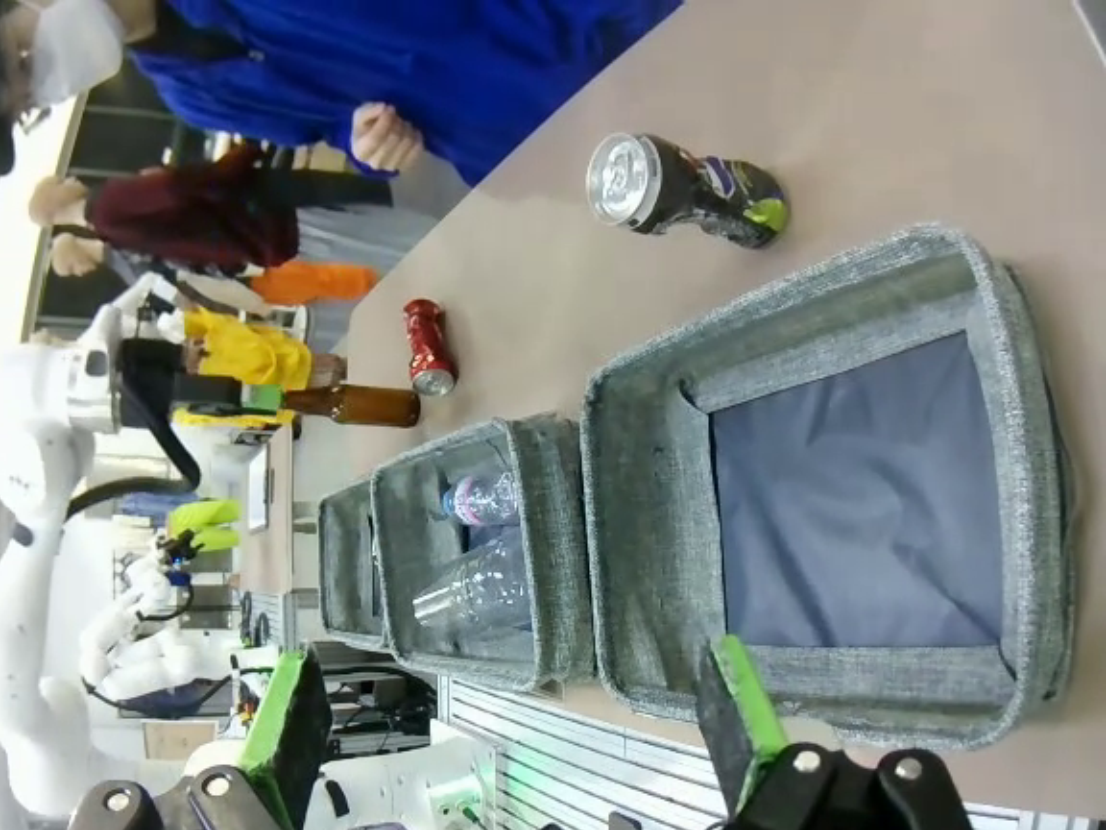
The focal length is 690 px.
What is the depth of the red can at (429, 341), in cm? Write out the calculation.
True size ≈ 12.3 cm
Endpoints: (426, 301), (435, 395)
Size in pixels = √((435 - 426)² + (395 - 301)²) = 94 px
Depth = focal length × true size / size in pixels = 690 × 12.3 / 94 = 90.3 cm
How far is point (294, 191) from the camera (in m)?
2.002
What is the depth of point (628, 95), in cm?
55.4
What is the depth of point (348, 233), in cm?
234.2
